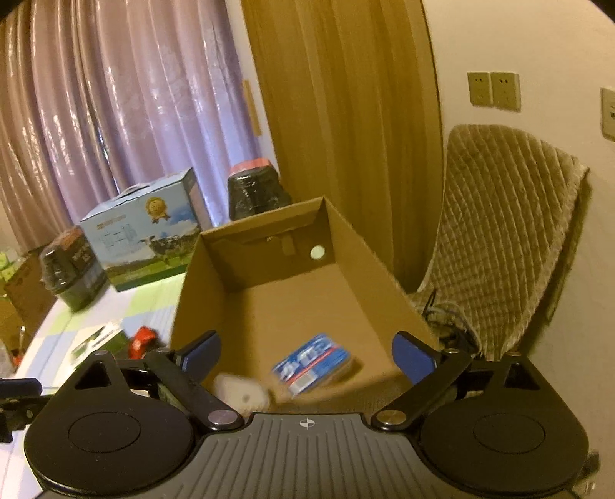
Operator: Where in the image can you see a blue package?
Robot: 313,364
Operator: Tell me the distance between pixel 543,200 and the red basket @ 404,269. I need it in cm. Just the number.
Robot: Not in this picture
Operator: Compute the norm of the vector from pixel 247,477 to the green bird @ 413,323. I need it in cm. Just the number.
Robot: Green bird not found
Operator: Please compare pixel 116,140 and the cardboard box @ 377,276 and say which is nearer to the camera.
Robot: cardboard box @ 377,276
